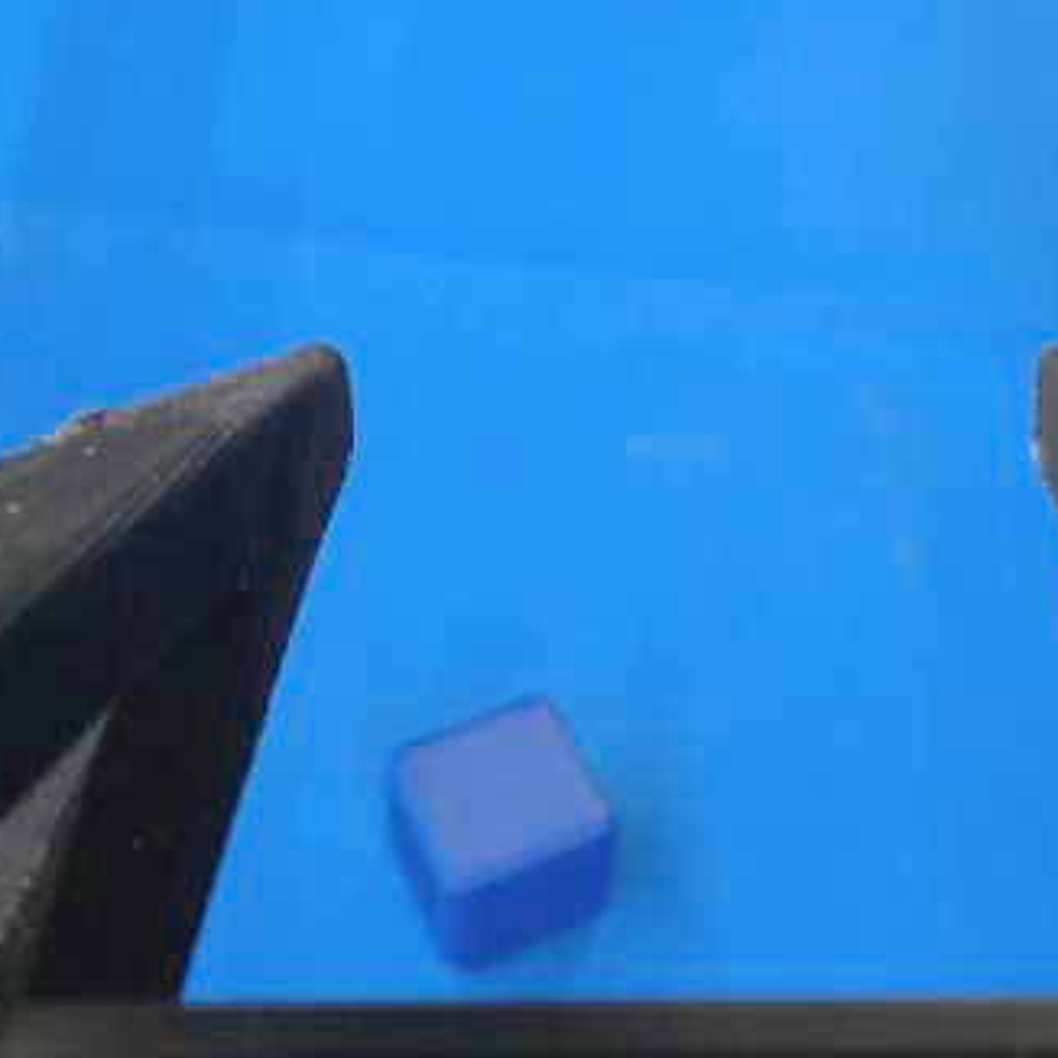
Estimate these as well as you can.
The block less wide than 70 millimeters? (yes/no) Yes
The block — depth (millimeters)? Roughly 454 millimeters
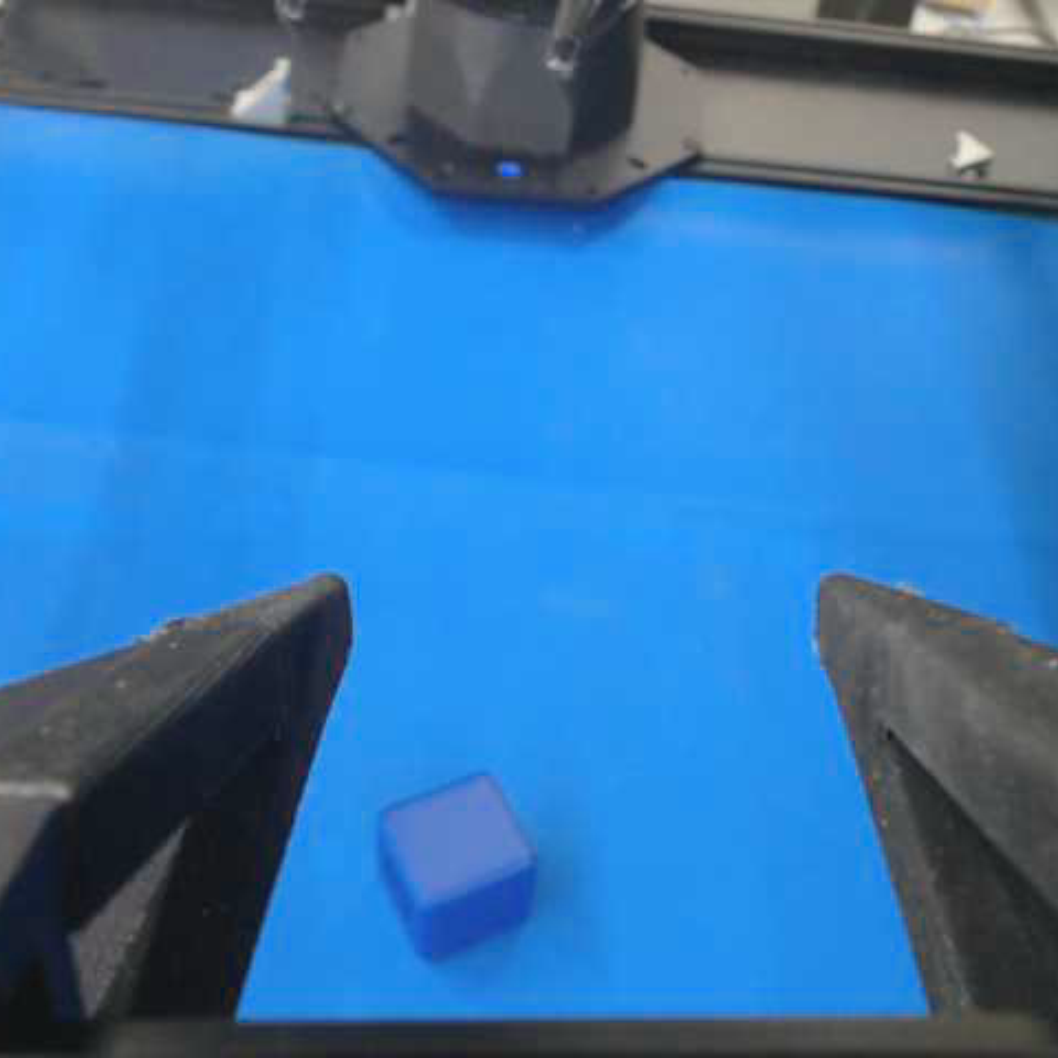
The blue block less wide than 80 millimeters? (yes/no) Yes
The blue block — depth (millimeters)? Roughly 446 millimeters
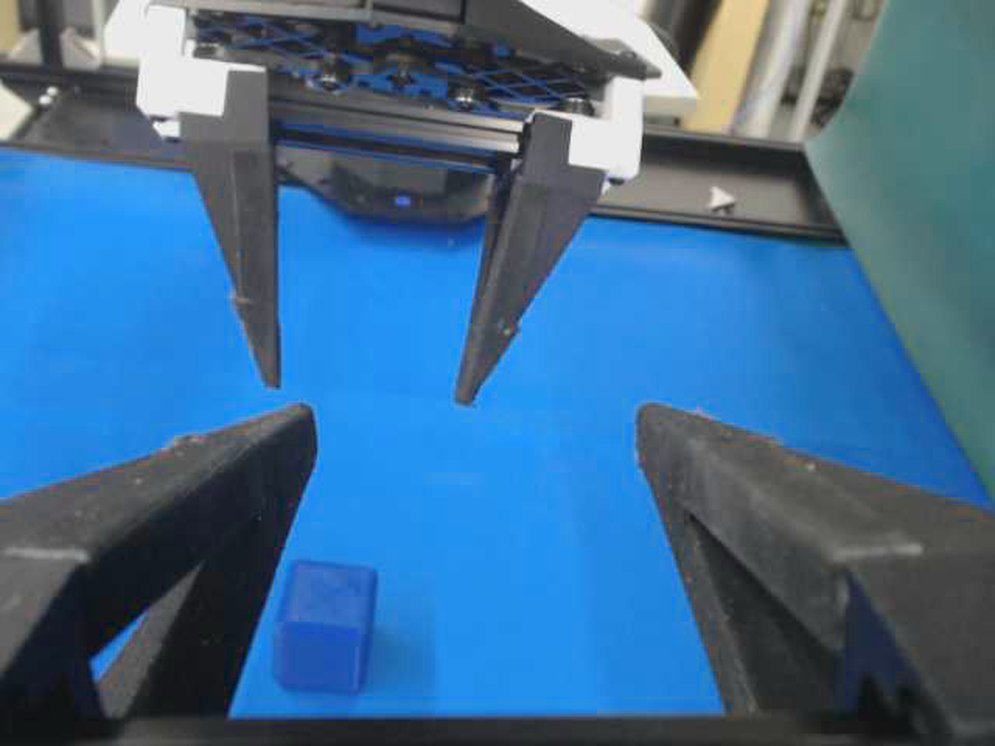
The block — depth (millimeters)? Roughly 403 millimeters
